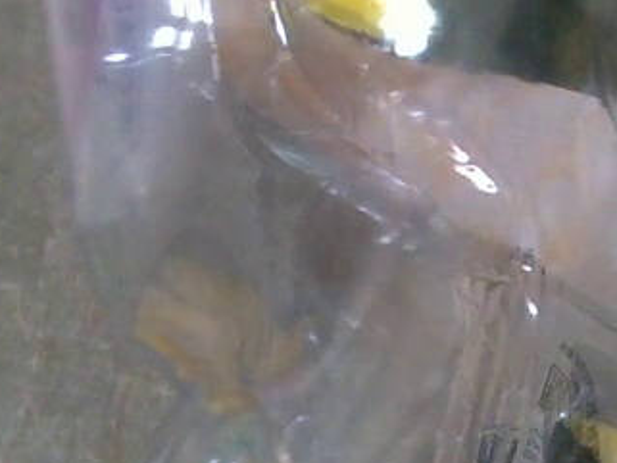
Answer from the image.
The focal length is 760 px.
Which has the larger depth value, the spot at pixel <41, 252> or the spot at pixel <52, 50>? Answer in a sentence.
The spot at pixel <52, 50> is the farther one.
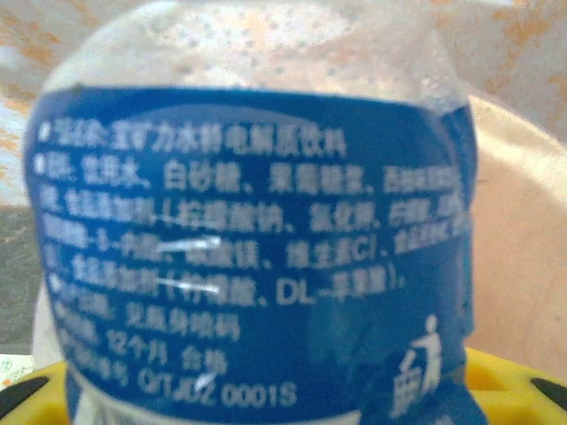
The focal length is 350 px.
Which has the larger depth value, the spot at pixel <495, 117> or the spot at pixel <520, 384>? Answer in a sentence.
The spot at pixel <495, 117> is the farther one.
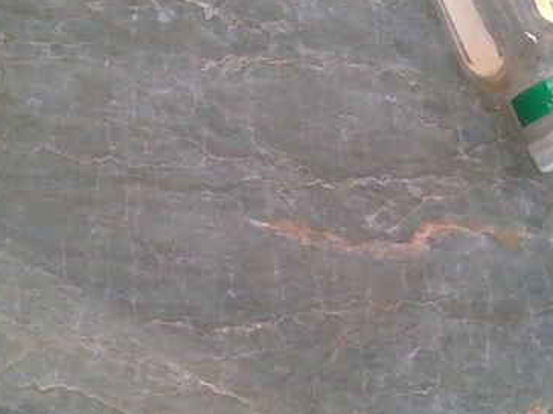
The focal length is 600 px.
Which has the larger depth value, the spot at pixel <322, 70> or the spot at pixel <143, 175>? Answer in a sentence.
The spot at pixel <322, 70> is the farther one.
